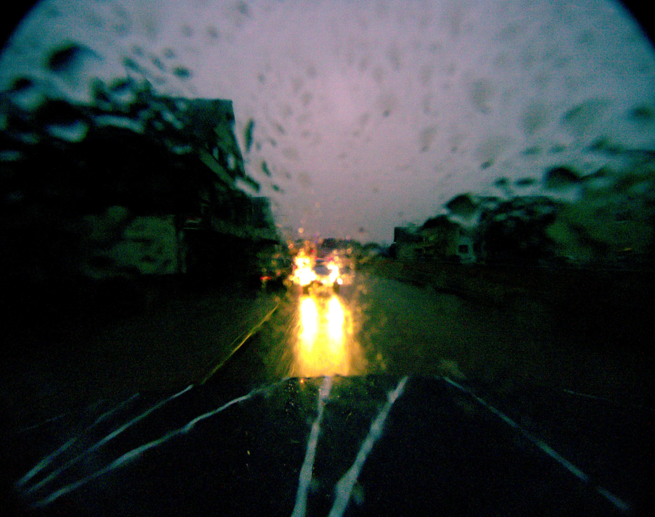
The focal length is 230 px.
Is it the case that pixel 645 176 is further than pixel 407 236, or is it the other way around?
pixel 407 236

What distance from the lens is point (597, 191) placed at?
19.9 metres

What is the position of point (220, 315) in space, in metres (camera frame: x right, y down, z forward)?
(-3.22, 1.63, 6.88)

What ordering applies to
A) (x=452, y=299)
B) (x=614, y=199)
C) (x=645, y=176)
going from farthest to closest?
(x=614, y=199) → (x=645, y=176) → (x=452, y=299)

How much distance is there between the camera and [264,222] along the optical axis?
94.5ft

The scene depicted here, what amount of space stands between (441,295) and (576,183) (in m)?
25.8

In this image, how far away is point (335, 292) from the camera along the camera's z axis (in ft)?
35.4

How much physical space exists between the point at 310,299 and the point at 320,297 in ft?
1.68

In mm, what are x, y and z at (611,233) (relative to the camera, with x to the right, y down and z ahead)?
(23383, -2273, 19054)

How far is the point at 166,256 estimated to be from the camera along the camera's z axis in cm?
1003

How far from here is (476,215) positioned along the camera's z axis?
35.1 m

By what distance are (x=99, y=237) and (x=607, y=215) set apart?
113ft

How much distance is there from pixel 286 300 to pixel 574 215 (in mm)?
28359

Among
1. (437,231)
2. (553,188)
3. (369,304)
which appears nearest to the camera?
(369,304)

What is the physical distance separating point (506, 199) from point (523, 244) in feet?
24.0

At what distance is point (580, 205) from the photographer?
21.2 meters

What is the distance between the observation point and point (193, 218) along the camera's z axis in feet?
32.8

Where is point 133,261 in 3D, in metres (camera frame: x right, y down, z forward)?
(-8.41, 0.02, 9.88)

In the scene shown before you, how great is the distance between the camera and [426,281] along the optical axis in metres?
12.3

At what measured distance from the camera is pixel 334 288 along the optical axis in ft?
38.5

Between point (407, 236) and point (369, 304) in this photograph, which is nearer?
point (369, 304)

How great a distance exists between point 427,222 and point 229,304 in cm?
4961

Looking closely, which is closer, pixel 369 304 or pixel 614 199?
pixel 369 304
